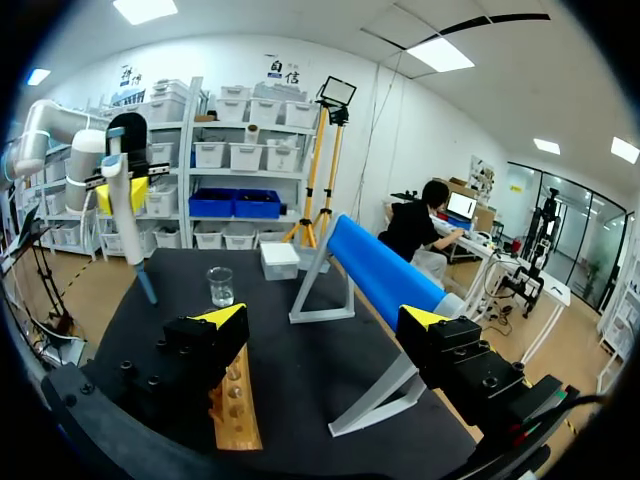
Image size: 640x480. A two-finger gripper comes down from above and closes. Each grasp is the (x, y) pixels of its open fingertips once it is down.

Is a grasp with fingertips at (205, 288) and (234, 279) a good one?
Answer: Yes

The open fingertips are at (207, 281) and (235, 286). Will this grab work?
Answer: Yes

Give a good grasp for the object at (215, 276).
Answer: [[204, 285], [237, 282]]

